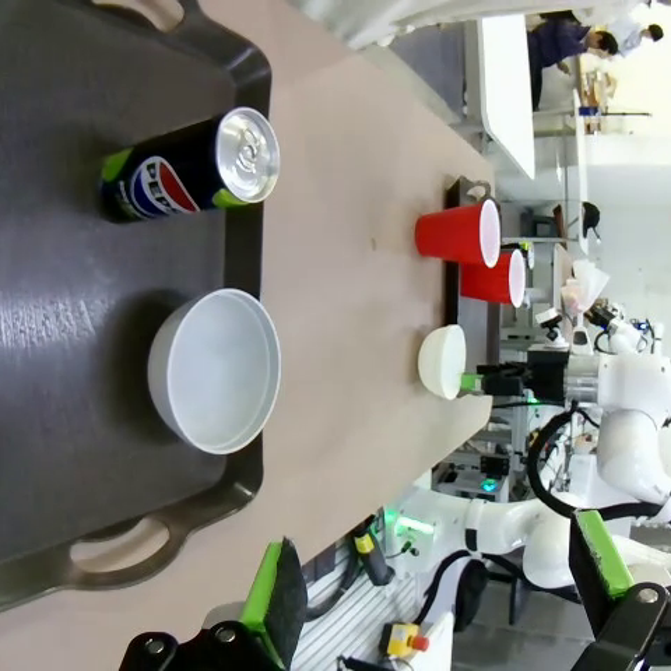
Q: What's the distance from my viewpoint to the dark can, in centimeters?
A: The camera is 23 cm from the dark can.
Q: What's the distance to the red cup located at (x=459, y=234) from the camera position, in centimeters?
A: Around 69 cm.
Q: Along its longest axis, how long is the red cup located at (x=459, y=234), in centimeters?
A: Somewhere around 12 cm.
Q: How wide does the red cup located at (x=459, y=234) measure, in centimeters?
A: I'd put it at 8 cm.
Q: What is the depth value of the white bowl located at (x=213, y=369), in centimeters?
A: 37 cm, roughly.
